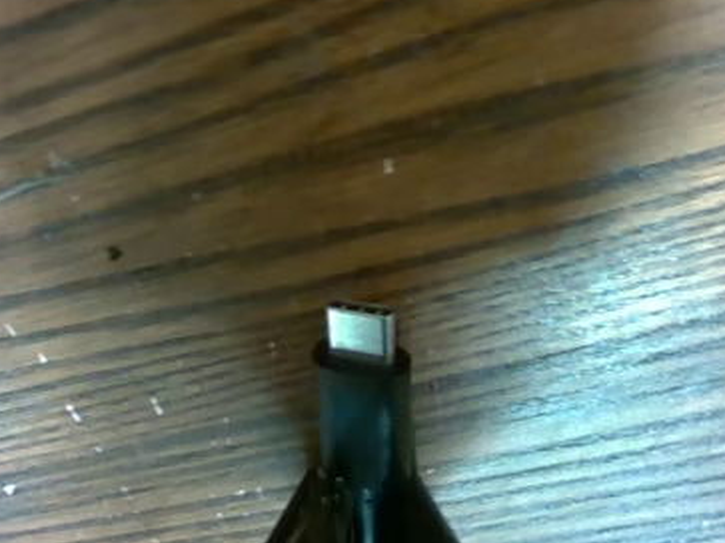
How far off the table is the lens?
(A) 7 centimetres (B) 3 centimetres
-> (A) 7 centimetres
